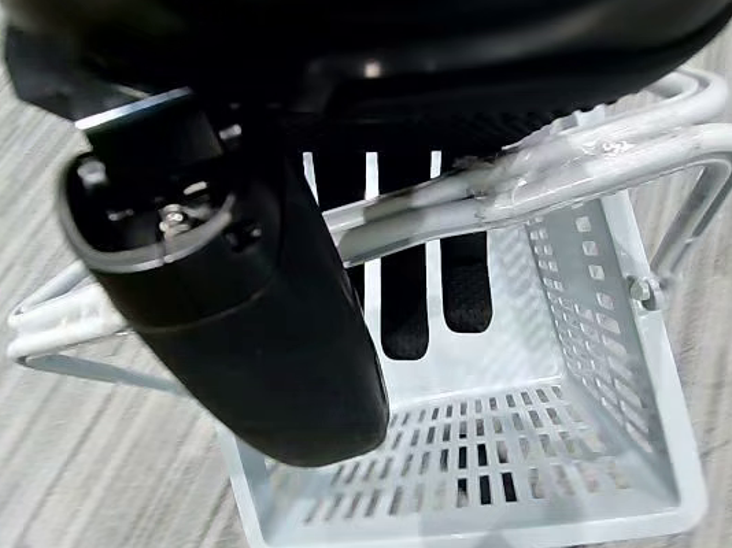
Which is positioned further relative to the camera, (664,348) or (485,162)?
(664,348)

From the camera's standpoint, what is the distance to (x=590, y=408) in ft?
1.062

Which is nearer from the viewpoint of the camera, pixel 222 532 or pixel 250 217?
pixel 250 217

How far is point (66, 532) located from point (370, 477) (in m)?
0.688

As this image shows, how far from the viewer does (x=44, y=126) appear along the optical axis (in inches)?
54.98

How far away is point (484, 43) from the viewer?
4.8cm

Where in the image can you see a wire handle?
(579, 165)

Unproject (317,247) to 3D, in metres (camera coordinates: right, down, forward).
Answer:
(-0.008, -0.004, 0.065)

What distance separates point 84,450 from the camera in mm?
762

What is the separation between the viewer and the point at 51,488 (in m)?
0.741

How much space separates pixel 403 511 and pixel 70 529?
0.712 m

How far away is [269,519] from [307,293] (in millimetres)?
281

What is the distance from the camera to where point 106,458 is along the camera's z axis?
742 millimetres

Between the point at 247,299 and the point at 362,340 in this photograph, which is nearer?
the point at 247,299

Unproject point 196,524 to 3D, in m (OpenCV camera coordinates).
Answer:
(-0.266, 0.393, 0.647)

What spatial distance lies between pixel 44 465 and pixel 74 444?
0.065 m

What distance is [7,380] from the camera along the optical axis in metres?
0.889

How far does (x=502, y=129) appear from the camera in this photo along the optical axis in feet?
0.234
